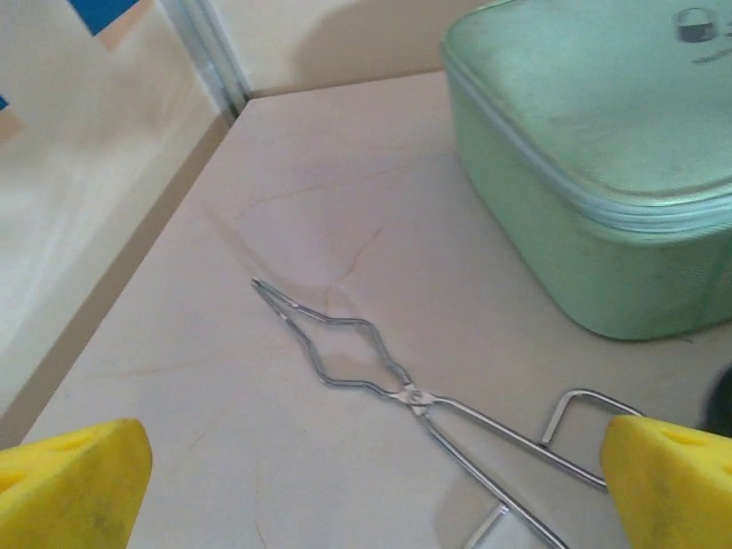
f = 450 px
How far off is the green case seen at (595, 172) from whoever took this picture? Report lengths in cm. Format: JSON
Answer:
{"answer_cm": 18.2}
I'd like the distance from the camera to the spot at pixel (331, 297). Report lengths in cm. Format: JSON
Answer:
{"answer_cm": 29.8}
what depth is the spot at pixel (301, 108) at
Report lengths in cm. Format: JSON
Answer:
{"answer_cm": 48.7}
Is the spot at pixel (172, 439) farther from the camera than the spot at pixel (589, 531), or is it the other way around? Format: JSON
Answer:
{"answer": "spot at pixel (172, 439)"}
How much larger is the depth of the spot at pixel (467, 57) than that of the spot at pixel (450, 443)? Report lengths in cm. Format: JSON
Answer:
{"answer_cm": 5.1}
